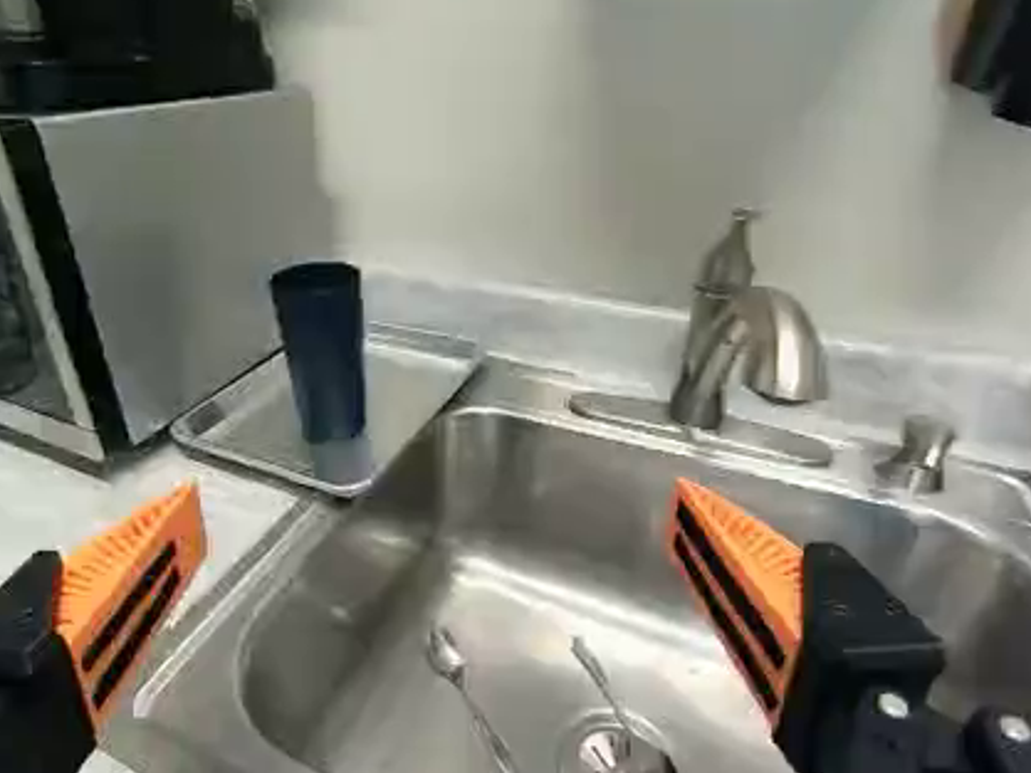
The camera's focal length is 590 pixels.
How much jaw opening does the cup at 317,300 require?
7.2 centimeters.
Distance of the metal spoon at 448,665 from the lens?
60.5 centimeters.
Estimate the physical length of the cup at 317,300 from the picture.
17.9 centimeters.
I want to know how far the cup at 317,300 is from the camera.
52.3 centimeters.
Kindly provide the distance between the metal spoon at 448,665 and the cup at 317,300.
39.5 centimeters.
